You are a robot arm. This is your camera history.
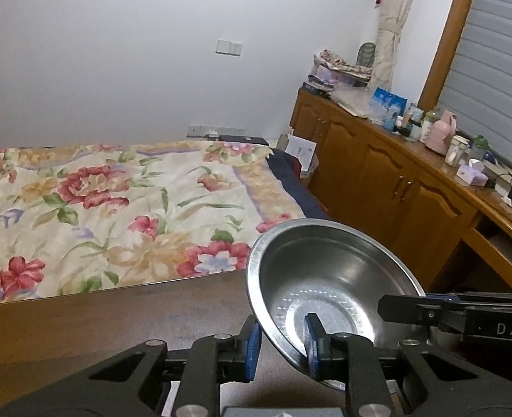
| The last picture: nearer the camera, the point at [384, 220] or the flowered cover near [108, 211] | flowered cover near [108, 211] |
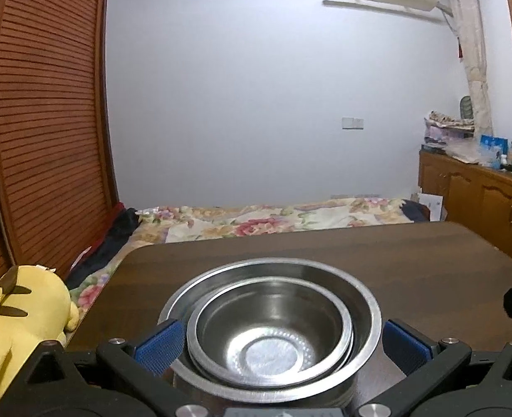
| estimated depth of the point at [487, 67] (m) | 1.62 |
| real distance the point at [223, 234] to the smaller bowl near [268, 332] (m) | 1.04 |
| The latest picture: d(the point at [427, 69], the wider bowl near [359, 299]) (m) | 2.48 |
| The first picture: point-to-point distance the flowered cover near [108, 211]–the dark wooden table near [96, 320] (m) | 0.64 |
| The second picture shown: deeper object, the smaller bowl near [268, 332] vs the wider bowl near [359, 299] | smaller bowl |
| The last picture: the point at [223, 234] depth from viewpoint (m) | 1.30 |
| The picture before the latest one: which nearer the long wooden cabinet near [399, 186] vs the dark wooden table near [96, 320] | dark wooden table |
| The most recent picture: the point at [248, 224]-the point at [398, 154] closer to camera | point at [248, 224] |
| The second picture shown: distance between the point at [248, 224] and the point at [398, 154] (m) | 1.47 |
